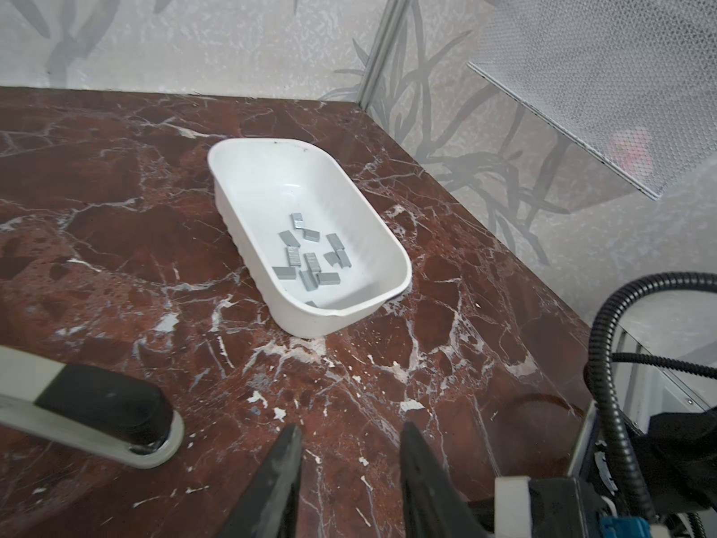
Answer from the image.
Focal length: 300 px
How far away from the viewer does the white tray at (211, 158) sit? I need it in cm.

~31.8 centimeters

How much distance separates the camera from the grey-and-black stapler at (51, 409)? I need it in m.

~0.163 meters

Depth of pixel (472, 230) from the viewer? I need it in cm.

~58.4 centimeters

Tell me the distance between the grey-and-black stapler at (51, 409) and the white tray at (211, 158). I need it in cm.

~24.1 centimeters

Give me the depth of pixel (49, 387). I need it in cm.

~16.8 centimeters

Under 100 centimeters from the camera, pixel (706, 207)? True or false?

true

